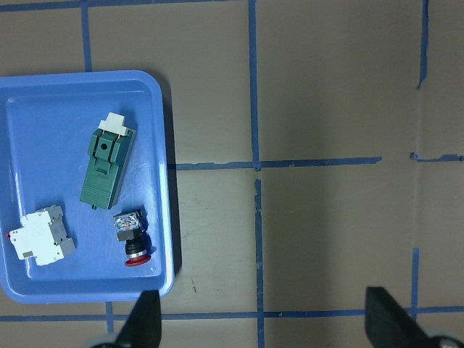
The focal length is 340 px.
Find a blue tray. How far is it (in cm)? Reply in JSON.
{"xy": [51, 112], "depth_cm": 49.6}
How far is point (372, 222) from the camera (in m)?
0.510
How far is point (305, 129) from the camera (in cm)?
49.4
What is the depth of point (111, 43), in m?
0.483
